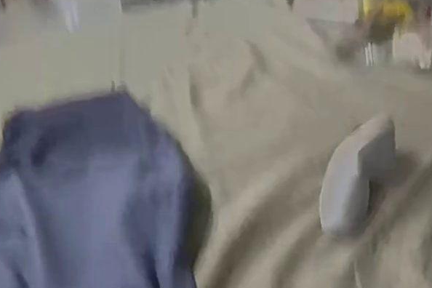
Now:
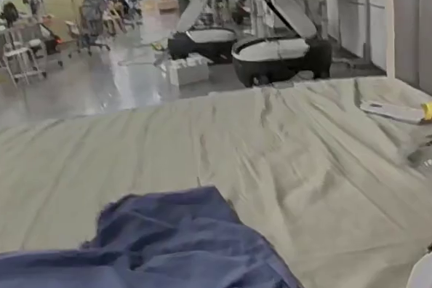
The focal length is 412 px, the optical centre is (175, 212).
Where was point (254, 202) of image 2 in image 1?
[166, 104]
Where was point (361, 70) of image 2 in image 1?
out of view
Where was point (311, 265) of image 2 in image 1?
[221, 163]
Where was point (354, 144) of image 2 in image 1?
[281, 43]
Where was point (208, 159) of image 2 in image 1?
[125, 68]
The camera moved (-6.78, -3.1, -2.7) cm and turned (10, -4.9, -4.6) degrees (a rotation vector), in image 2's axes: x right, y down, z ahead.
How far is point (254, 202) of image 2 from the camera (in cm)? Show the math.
In image 1: (166, 104)
Lens distortion: small
Without the rotation = (166, 104) rotated by (-10, 4.9, 4.6) degrees = (207, 179)
Disparity in x = 207 - 254 = -47 px
Pixels from centre = 207 - 175 = 32 px
Depth = (focal length × move right - pixels from centre × move ahead) / disparity = (412 × (-6.78) - 32 × (-2.7)) / (-47) = (-2793.36 - (-86.4)) / (-47) = -2706.96 / (-47) = 57.6 cm
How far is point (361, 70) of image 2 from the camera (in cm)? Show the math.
In image 1: out of view, so can't triangulate
Depth by eye ≈ 311.3 cm
